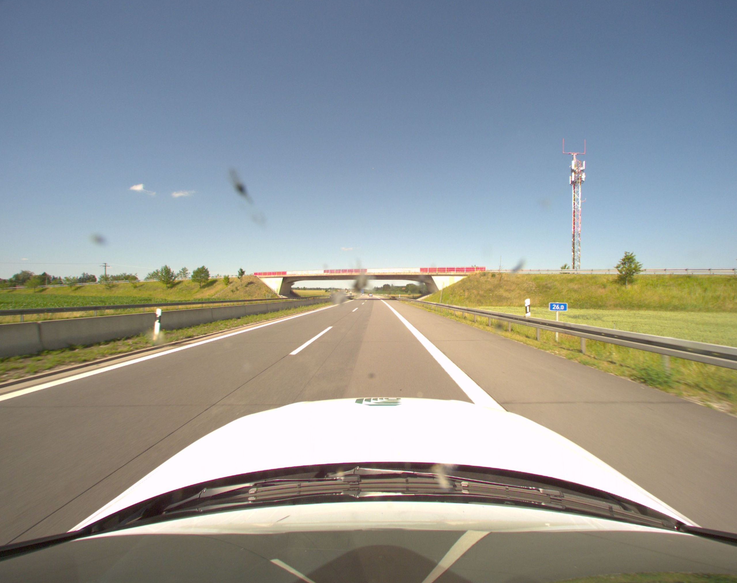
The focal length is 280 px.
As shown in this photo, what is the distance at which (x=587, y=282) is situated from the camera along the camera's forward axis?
137 ft

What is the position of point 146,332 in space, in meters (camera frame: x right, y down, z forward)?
(-7.73, 1.41, 9.95)

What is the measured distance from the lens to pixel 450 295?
47836 millimetres

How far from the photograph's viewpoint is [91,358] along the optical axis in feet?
23.1

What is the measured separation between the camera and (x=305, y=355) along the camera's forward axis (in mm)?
7117

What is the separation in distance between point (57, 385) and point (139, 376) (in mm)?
1177

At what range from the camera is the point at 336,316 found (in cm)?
1935

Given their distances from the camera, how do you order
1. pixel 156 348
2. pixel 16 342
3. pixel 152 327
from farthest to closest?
pixel 152 327 > pixel 156 348 > pixel 16 342

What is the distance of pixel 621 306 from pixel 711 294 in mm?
8771

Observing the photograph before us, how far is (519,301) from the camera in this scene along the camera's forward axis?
41.9 meters

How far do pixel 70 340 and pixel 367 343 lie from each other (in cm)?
802

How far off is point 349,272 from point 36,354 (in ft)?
211

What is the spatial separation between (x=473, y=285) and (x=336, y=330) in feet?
137

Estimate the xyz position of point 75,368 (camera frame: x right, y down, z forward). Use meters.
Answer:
(-6.58, 1.70, 6.44)

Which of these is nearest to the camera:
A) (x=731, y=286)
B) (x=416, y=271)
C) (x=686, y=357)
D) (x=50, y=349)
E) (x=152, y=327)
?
(x=686, y=357)

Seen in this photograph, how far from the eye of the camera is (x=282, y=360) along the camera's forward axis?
21.5 ft

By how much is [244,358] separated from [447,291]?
46.9m

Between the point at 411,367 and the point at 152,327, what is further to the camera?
the point at 152,327

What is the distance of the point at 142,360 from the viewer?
6970 millimetres

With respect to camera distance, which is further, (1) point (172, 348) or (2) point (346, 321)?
(2) point (346, 321)

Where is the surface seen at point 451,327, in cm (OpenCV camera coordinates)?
(369, 156, 1226)

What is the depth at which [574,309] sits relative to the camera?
3460 centimetres

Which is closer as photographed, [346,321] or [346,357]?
[346,357]
